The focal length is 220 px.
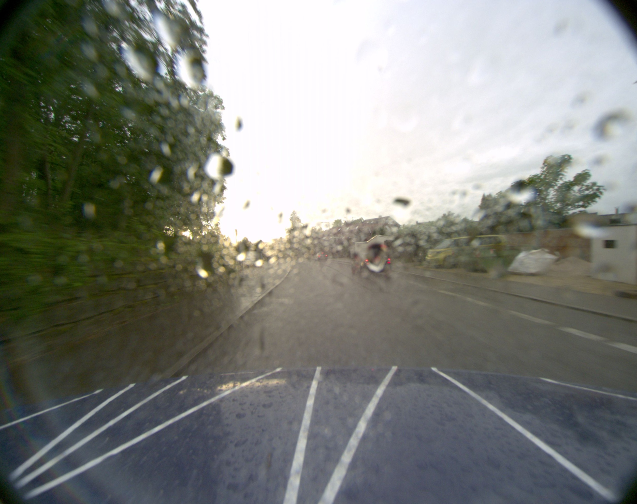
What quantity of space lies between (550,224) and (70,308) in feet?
94.6

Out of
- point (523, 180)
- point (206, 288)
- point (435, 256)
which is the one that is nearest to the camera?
point (206, 288)

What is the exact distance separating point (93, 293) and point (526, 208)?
27.1m

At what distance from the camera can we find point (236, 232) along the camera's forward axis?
11.9 metres

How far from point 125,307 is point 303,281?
8.64 meters

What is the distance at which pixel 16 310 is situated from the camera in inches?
132

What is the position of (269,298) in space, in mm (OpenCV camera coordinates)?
(-1894, 1635, 8370)

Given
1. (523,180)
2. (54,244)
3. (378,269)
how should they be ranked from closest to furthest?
1. (54,244)
2. (378,269)
3. (523,180)

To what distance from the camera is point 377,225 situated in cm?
5381

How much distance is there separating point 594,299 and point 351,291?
20.8 feet

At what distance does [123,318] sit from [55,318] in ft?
4.12

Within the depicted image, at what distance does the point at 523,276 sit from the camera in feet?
30.0

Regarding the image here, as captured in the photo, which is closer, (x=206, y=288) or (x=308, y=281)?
(x=206, y=288)

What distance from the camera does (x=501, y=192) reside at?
75.4 ft

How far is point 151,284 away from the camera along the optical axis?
6.20m

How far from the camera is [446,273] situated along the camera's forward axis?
11.6m

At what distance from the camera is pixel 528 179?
71.1ft

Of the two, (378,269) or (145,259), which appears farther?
(378,269)

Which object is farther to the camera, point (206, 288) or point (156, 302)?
point (206, 288)

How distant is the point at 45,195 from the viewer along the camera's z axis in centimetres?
899

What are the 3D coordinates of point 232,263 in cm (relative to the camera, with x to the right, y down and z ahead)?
(-474, 48, 1215)

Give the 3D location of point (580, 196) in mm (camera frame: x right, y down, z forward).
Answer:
(22793, -5044, 19579)

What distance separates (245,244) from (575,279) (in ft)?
193
